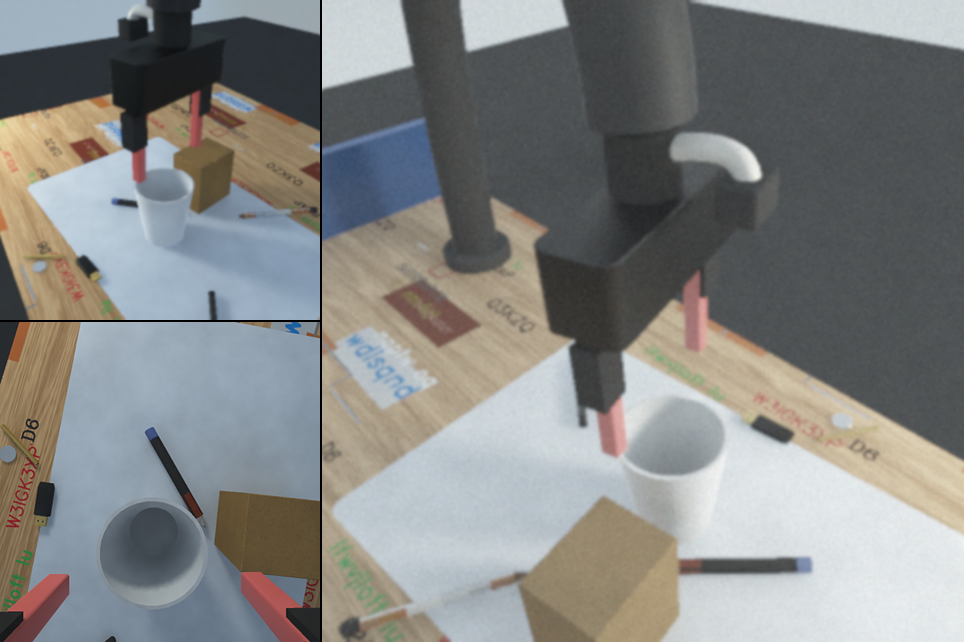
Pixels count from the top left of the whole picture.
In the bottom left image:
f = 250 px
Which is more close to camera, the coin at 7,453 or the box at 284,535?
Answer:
The box
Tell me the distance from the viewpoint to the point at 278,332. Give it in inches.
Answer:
~11.7 inches
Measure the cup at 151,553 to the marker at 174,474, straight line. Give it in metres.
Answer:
~0.095 metres
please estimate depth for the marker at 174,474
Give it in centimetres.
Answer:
~28.1 centimetres
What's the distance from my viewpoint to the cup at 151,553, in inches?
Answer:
~11.3 inches
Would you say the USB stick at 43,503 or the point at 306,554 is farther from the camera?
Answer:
The USB stick at 43,503
